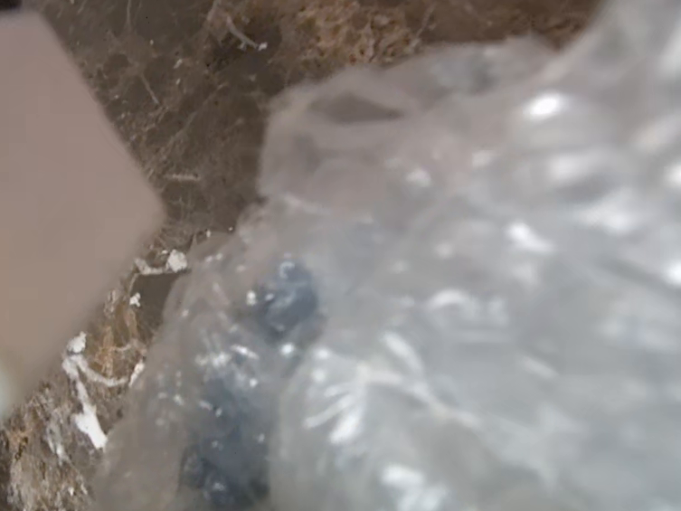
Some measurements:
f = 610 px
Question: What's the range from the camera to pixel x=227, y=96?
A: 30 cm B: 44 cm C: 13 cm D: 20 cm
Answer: D: 20 cm

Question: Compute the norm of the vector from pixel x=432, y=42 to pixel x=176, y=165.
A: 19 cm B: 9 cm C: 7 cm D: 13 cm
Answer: B: 9 cm

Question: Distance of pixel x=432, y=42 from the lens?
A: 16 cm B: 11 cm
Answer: A: 16 cm

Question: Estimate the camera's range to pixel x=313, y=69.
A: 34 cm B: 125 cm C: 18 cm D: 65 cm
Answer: C: 18 cm

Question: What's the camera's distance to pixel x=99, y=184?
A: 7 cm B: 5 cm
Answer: B: 5 cm

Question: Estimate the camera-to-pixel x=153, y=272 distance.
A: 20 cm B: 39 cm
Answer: A: 20 cm

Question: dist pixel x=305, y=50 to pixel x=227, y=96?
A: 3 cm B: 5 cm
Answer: A: 3 cm

